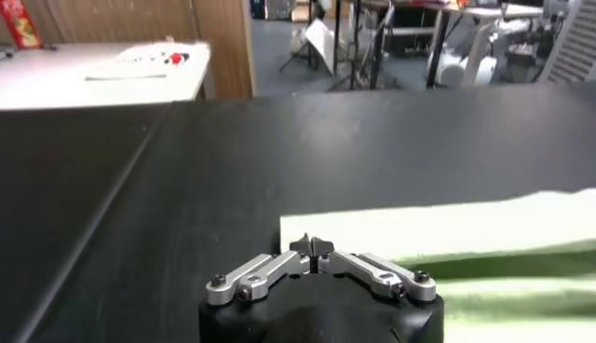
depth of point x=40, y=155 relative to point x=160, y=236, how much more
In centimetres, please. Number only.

13.2

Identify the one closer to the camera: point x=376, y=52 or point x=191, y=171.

point x=191, y=171

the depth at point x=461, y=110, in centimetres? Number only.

56.1

